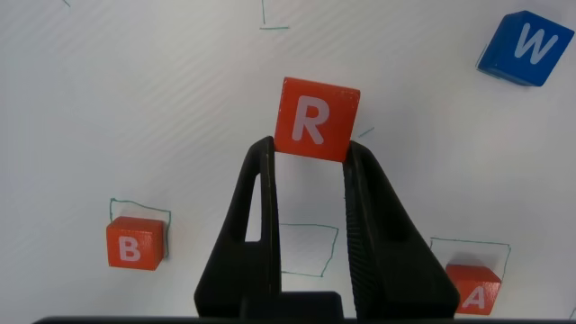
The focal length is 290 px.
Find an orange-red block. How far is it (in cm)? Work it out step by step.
Location: (135, 234)
Edges: (133, 267), (136, 218)
Apparent size = √((136 - 133)² + (267 - 218)²) = 49 px
Actual size ≈ 3.1 cm
Distance = focal length × actual size / apparent size = 290 × 3.1 / 49 = 18.3 cm
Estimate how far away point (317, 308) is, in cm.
6.1
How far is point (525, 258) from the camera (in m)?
0.201
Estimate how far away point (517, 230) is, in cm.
19.5
